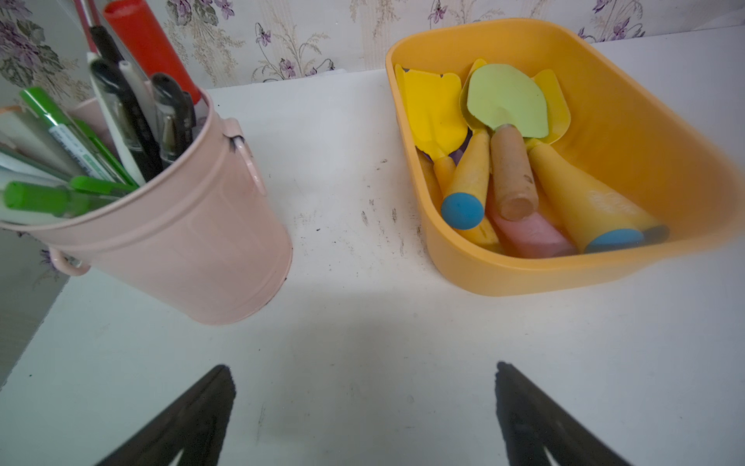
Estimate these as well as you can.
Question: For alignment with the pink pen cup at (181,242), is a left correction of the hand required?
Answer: yes

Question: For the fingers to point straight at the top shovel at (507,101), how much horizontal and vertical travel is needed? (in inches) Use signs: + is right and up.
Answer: (4.9, 3.1)

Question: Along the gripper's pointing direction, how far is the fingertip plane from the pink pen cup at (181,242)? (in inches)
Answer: 1.8

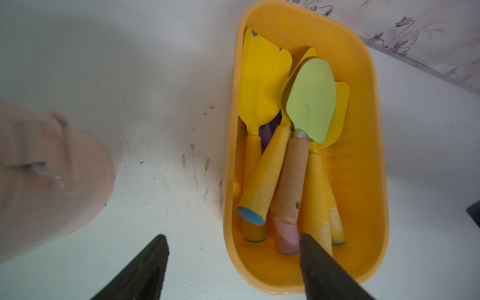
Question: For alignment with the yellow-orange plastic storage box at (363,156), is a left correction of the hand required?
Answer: no

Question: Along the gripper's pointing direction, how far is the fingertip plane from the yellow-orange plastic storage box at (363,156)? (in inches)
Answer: 4.1

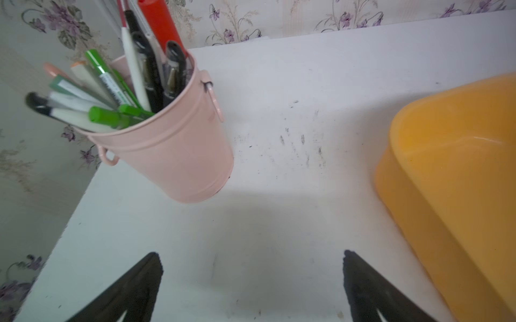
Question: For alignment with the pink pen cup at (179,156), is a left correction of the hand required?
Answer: yes

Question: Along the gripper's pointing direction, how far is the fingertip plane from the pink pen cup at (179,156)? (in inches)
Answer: 2.6

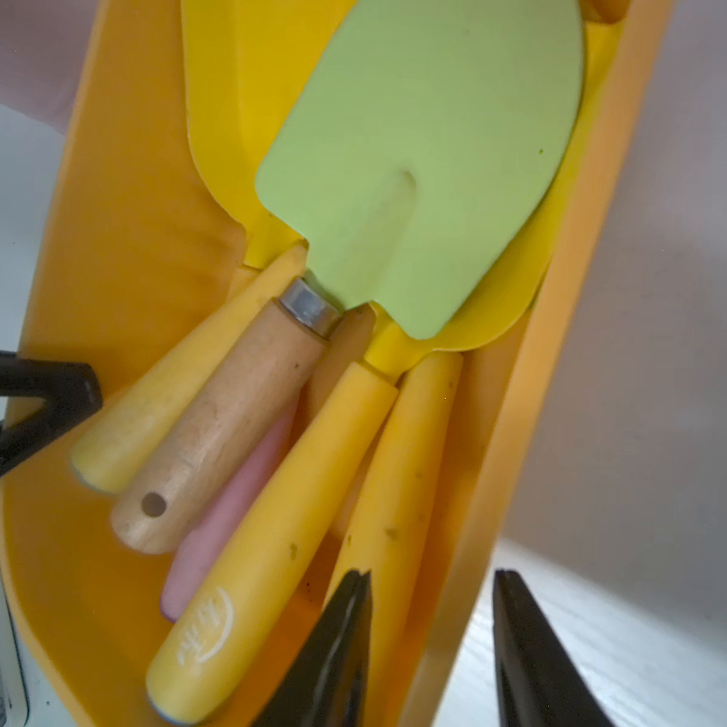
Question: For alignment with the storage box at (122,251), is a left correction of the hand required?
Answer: yes

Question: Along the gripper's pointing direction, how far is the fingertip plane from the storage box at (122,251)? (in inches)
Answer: 3.5

